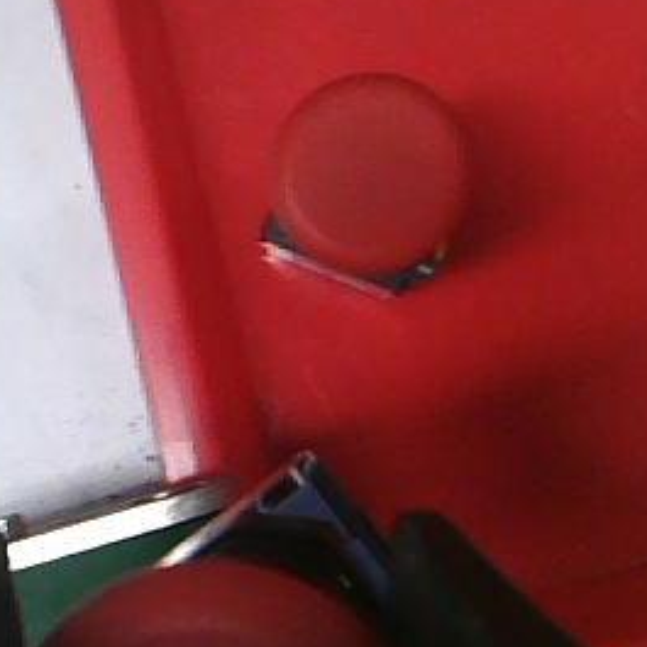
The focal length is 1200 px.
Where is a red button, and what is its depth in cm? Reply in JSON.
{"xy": [372, 159], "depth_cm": 22.2}
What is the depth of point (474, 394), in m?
0.291
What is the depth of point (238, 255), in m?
0.296
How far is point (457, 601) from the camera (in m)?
0.094
